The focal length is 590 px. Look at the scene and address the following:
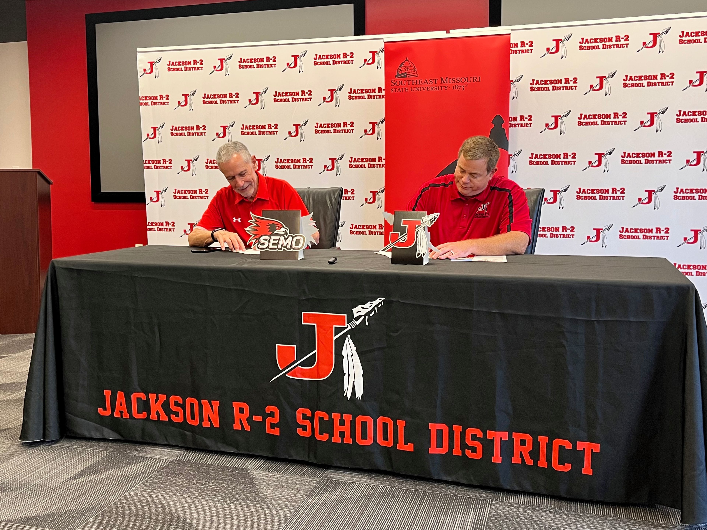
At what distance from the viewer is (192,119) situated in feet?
14.0

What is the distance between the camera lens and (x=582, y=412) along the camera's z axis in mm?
1618

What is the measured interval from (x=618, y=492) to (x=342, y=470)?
80 cm

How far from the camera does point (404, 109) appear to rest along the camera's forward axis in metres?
3.67

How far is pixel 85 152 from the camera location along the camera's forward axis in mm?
4906

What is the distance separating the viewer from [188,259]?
2.07 m

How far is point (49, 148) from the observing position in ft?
16.3

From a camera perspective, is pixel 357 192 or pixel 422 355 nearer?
pixel 422 355

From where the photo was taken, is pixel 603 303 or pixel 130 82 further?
pixel 130 82

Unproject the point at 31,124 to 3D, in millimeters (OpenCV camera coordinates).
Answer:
(-2728, -1189, 5020)

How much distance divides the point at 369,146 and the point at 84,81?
2544 mm

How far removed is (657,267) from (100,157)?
436cm

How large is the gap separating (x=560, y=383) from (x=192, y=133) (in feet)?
11.2

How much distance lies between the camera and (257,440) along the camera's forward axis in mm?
1930

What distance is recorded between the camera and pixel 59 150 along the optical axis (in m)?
4.96

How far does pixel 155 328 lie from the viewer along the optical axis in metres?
1.99

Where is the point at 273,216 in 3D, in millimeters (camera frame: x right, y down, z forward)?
(-276, -166, 2039)

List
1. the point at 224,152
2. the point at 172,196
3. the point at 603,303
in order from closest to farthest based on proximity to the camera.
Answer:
the point at 603,303
the point at 224,152
the point at 172,196

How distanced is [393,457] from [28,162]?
468cm

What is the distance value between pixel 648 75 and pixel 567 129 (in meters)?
0.53

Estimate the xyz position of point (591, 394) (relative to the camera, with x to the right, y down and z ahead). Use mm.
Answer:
(647, 352, 1612)

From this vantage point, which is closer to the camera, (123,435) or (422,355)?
(422,355)

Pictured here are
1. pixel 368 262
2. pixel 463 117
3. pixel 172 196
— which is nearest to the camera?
pixel 368 262
